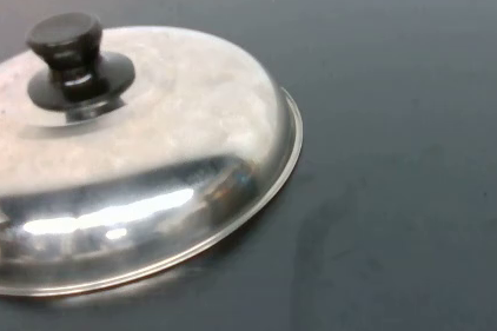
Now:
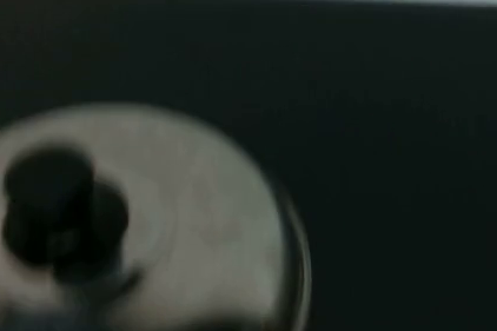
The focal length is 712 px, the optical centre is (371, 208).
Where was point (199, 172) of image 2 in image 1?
[194, 47]
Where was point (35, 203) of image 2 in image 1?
[54, 41]
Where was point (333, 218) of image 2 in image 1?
[319, 88]
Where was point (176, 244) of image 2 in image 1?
[178, 88]
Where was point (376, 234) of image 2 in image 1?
[358, 94]
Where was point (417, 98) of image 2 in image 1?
[385, 7]
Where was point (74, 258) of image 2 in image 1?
[91, 97]
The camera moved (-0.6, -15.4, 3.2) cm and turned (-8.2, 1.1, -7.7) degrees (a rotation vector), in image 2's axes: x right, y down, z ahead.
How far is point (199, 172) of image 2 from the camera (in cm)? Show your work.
Same point in image 1: (194, 47)
Lens distortion: small
Without the rotation = (194, 47) rotated by (8.2, -1.1, 7.7) degrees = (202, -90)
Parallax in y = -90 - 172 = -262 px
Pixels from centre = -90 - 208 = -298 px
Depth = (focal length * move down - pixels from centre * move ahead) / parallax = (712 * (-15.4) - (-298) * 3.2) / (-262) = (-10964.8 - (-953.6)) / (-262) = -10011.2 / (-262) = 38.2 cm
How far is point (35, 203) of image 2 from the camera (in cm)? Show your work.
Same point in image 1: (54, 41)
Lens distortion: small
Without the rotation = (54, 41) rotated by (8.2, -1.1, 7.7) degrees = (55, -118)
Parallax in y = -118 - 203 = -321 px
Pixels from centre = -118 - 208 = -326 px
Depth = (focal length * move down - pixels from centre * move ahead) / parallax = (712 * (-15.4) - (-326) * 3.2) / (-321) = (-10964.8 - (-1043.2)) / (-321) = -9921.6 / (-321) = 30.9 cm
